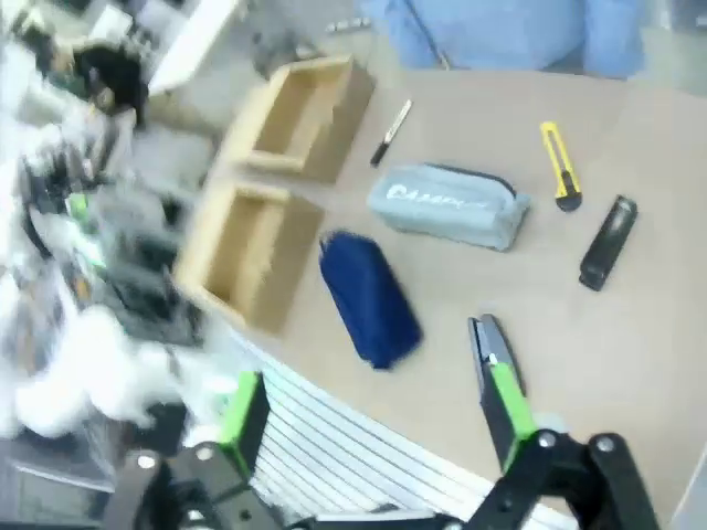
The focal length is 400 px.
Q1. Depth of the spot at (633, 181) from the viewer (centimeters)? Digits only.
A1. 41.8

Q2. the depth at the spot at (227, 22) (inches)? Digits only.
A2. 54.9

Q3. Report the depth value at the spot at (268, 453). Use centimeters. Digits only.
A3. 85.2

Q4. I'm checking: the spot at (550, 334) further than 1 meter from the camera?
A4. no

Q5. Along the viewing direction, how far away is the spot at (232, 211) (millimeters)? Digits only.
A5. 791

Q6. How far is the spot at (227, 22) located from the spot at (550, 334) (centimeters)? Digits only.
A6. 167.4

